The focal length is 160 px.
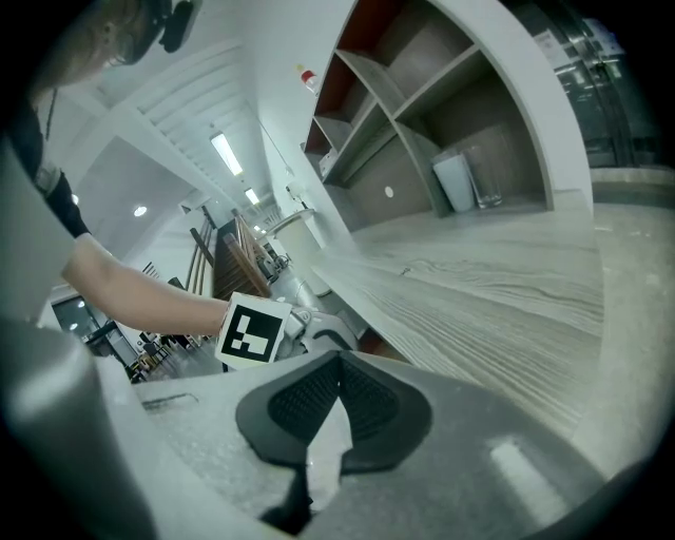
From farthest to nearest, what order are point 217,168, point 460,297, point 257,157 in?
1. point 257,157
2. point 217,168
3. point 460,297

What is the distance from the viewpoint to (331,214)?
1.426 m

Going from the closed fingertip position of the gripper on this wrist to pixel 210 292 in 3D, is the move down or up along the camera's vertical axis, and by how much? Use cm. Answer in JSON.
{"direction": "down", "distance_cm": 47.1}

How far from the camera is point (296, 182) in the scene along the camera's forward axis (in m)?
1.587

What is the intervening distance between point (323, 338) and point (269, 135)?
2.394 metres

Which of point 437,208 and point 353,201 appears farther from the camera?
point 353,201

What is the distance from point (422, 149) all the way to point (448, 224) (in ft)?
0.673

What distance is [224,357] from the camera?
0.127 m

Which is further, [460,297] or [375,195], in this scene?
[375,195]

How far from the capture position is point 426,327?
0.433 ft

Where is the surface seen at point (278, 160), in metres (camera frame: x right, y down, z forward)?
(-0.813, -1.491, 1.849)

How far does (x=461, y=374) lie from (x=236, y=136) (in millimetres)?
3348

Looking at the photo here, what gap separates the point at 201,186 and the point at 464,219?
3753 millimetres

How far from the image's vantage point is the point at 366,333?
298 mm

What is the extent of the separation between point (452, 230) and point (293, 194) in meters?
1.653

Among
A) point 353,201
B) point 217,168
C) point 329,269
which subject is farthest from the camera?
point 217,168

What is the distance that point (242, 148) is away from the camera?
2.199 m

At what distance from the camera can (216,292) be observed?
3.187 m

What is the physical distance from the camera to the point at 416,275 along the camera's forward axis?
0.212 m

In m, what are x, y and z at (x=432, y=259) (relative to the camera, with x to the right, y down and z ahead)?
(0.143, -0.016, 0.221)

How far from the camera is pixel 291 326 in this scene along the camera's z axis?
6.81 inches

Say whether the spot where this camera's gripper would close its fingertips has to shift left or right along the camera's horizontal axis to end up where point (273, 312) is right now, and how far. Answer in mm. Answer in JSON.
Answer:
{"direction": "left", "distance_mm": 64}

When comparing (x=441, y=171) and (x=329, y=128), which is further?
(x=329, y=128)

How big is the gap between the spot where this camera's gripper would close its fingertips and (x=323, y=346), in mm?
116

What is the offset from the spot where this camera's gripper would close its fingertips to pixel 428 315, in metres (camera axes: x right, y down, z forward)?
(0.096, -0.008, 0.035)

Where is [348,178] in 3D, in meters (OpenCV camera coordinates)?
(0.055, -0.513, 0.822)

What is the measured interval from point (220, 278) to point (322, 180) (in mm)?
3853
